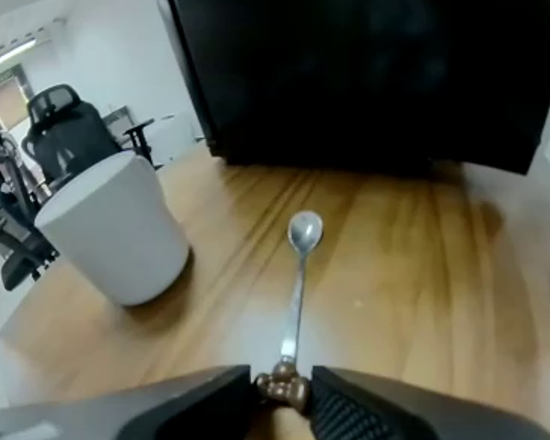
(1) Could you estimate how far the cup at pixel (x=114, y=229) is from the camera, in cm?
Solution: Depth: 12.2 centimeters.
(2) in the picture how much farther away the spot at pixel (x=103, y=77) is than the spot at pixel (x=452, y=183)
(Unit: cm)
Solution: The gap is 268.3 centimeters.
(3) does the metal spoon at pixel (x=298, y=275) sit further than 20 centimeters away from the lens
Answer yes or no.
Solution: No
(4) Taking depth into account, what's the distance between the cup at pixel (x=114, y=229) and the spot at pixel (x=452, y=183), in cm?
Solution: Just about 28.3 centimeters.
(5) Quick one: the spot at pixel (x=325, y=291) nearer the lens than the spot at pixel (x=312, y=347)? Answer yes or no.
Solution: No
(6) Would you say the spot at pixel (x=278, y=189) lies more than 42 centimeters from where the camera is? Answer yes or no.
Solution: No
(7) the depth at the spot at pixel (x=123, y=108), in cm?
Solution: It's roughly 310.1 centimeters from the lens.
